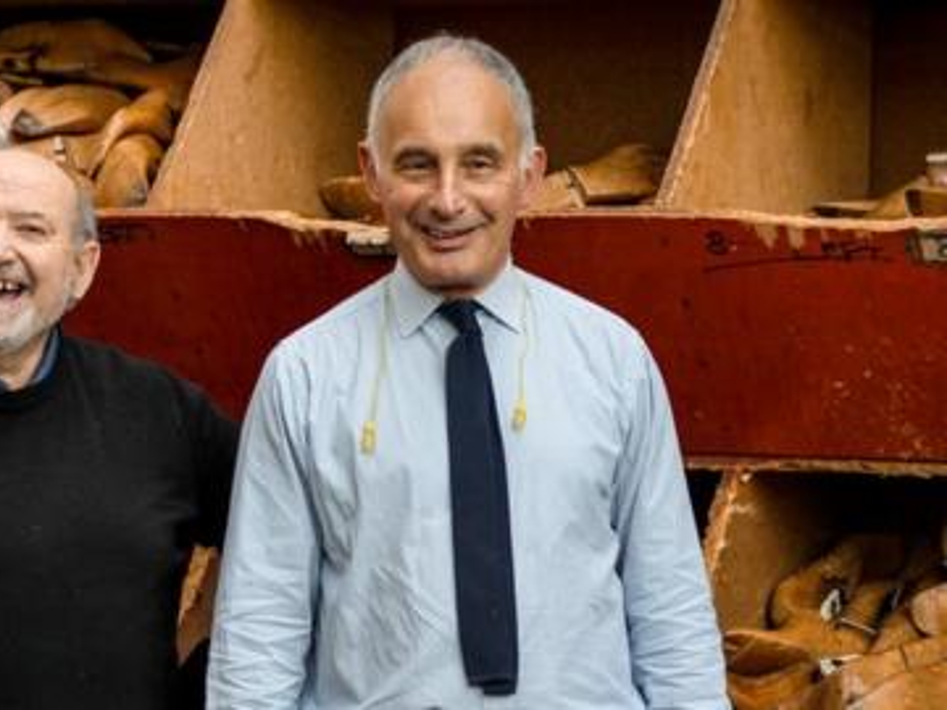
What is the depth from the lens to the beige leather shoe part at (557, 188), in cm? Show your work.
Edge pixels: (529, 205), (586, 205)
Actual size across the view ≈ 9.9 cm
Apparent size = 586 - 529 = 57 px
Focal length ≈ 2790 px
Distance = focal length · actual size / apparent size = 2790 · 9.9 / 57 = 484.6 cm
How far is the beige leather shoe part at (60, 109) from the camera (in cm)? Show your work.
Edge pixels: (14, 116), (129, 103)
Actual size across the view ≈ 22.5 cm
Apparent size = √((129 - 14)² + (116 - 103)²) = 116 px
Distance = focal length · actual size / apparent size = 2790 · 22.5 / 116 = 541.2 cm
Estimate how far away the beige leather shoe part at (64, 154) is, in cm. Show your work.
Edge pixels: (18, 145), (97, 145)
Actual size across the view ≈ 14.8 cm
Apparent size = 97 - 18 = 79 px
Distance = focal length · actual size / apparent size = 2790 · 14.8 / 79 = 522.7 cm
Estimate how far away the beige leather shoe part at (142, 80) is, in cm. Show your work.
Edge pixels: (85, 68), (185, 107)
Actual size across the view ≈ 21.5 cm
Apparent size = √((185 - 85)² + (107 - 68)²) = 107 px
Distance = focal length · actual size / apparent size = 2790 · 21.5 / 107 = 560.6 cm
